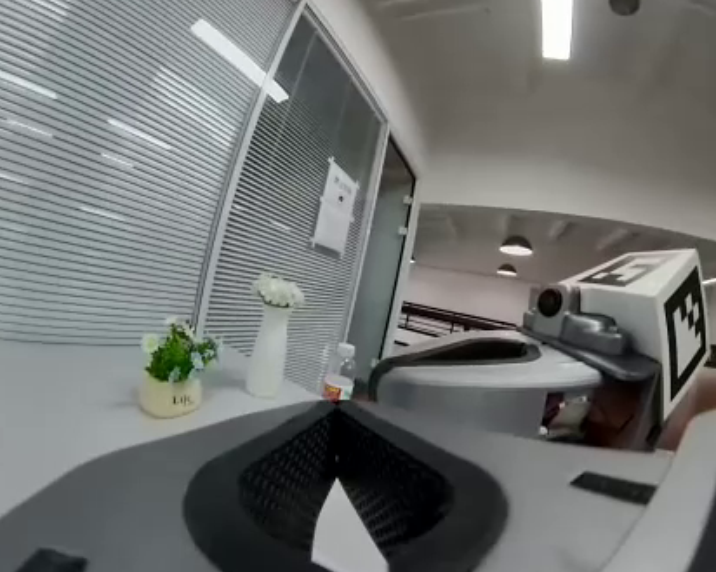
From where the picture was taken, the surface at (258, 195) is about 1007 mm away.
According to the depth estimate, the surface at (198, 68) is 635 mm from the camera.
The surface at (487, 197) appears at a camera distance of 2540 mm.
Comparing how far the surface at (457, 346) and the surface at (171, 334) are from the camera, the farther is the surface at (171, 334).
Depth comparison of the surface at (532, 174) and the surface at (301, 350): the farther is the surface at (532, 174).
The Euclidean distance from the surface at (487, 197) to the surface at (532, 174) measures 556 mm.
